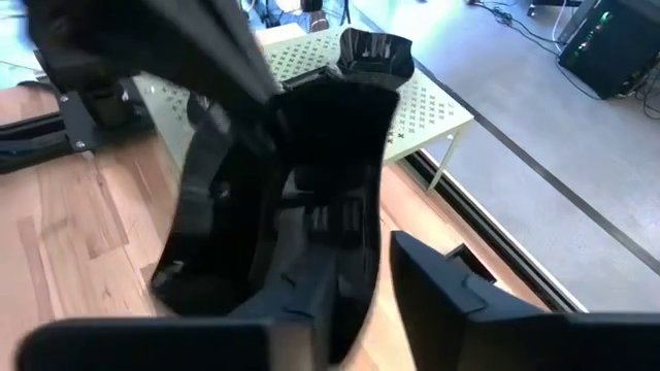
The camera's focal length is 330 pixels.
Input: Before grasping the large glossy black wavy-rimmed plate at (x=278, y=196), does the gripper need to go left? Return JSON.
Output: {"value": true}
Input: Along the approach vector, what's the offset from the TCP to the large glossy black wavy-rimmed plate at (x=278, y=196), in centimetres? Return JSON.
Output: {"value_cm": 2.2}
